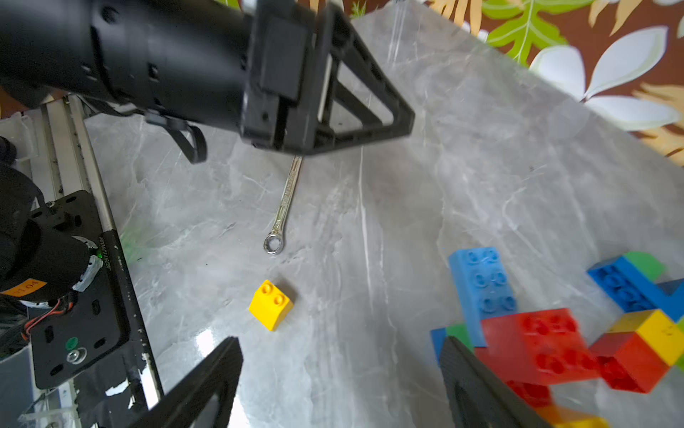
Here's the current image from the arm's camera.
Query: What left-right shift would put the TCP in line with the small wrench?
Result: 7.5 centimeters left.
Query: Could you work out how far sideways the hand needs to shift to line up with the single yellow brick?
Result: 6.8 centimeters left.
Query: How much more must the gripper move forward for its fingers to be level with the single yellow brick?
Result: 10.6 centimeters.
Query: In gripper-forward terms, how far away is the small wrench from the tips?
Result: 21.2 centimeters.
